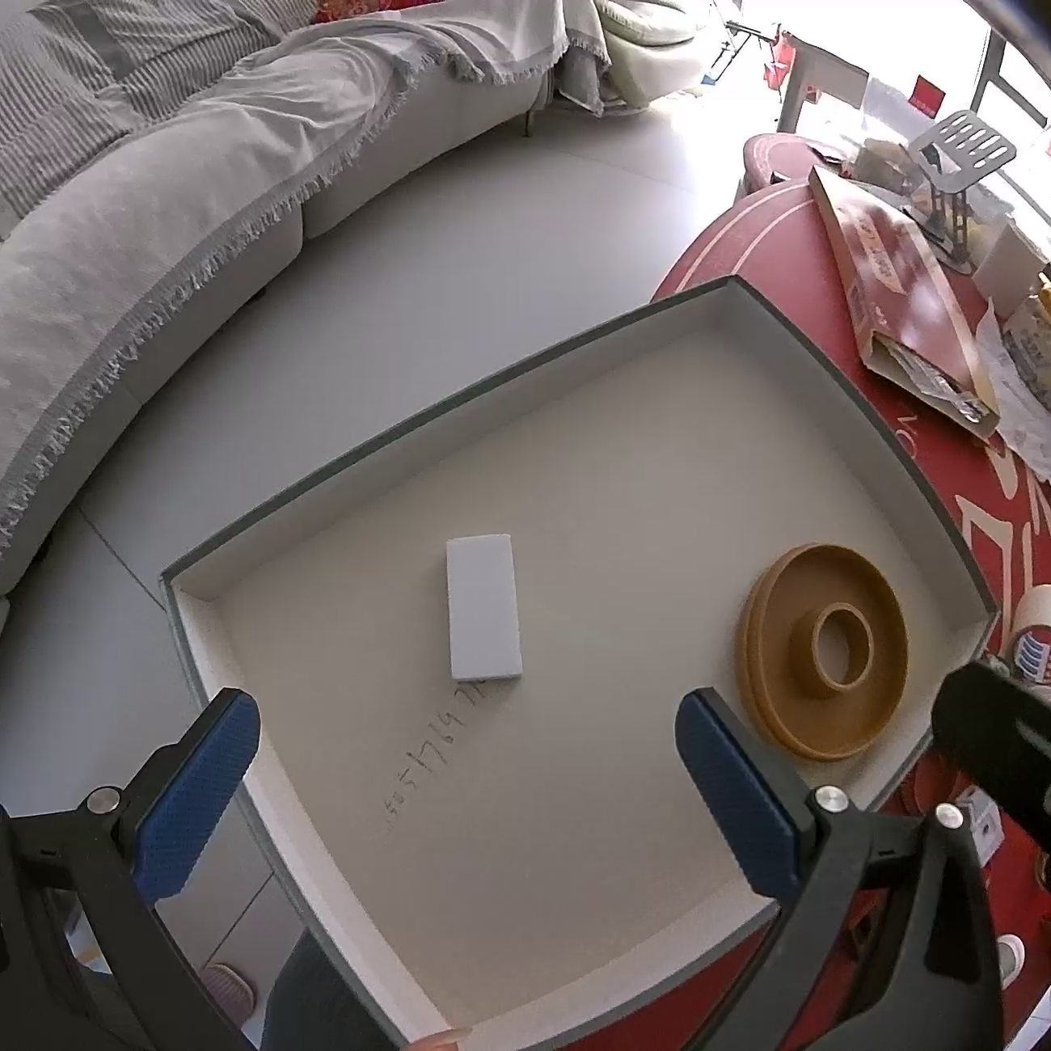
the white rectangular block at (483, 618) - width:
0.023 meters
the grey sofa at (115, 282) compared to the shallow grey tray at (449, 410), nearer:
The shallow grey tray
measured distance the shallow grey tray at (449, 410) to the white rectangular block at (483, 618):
0.074 meters
